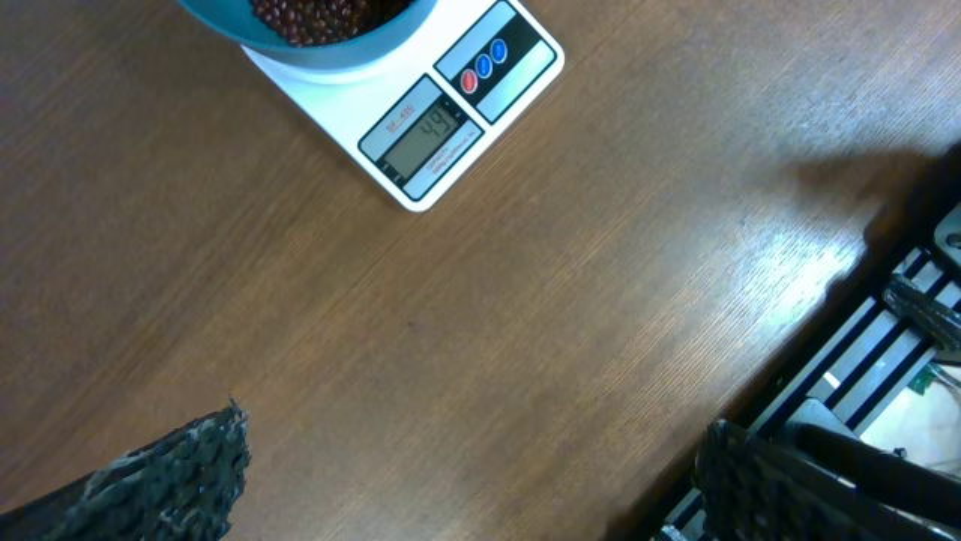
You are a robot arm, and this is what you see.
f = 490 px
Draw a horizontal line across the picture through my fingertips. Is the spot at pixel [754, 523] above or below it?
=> Below
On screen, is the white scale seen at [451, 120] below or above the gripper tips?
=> Above
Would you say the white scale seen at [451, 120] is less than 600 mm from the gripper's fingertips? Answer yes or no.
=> Yes
